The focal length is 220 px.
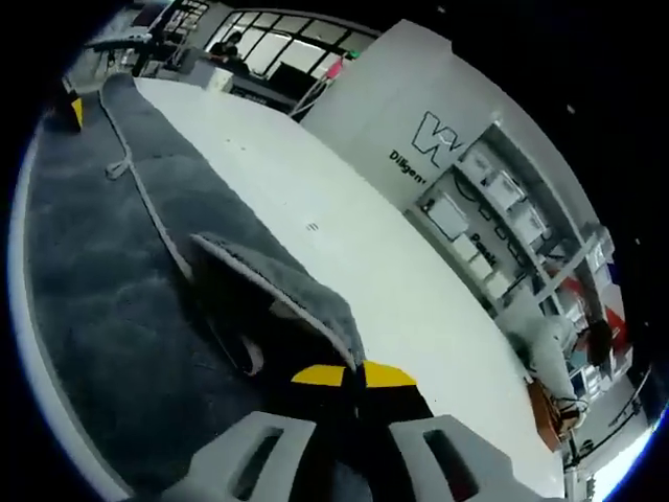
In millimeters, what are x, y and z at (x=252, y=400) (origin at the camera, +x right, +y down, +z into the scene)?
(-53, 79, 100)

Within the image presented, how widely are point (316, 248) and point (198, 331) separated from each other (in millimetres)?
175

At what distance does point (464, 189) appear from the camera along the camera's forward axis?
2.084m

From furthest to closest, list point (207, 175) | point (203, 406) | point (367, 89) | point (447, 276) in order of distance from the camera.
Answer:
point (367, 89) > point (447, 276) > point (207, 175) > point (203, 406)

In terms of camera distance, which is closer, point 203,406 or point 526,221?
point 203,406

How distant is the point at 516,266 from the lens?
202.7 cm

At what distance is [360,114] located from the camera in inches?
84.81

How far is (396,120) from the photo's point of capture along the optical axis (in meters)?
2.107

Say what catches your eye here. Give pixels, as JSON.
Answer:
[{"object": "lifted towel", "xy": [105, 272]}]

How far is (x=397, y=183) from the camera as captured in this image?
234.8cm

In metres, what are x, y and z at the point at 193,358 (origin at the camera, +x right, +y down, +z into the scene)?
(-0.084, 0.054, 0.093)

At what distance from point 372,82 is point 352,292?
2.736 m

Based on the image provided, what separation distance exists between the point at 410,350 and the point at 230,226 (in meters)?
0.236

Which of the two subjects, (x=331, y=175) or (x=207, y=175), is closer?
(x=207, y=175)

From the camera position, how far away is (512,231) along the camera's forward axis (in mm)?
1517

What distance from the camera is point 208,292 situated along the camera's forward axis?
0.123 meters

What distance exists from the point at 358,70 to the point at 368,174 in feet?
4.488

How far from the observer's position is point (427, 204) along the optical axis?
2.038 meters
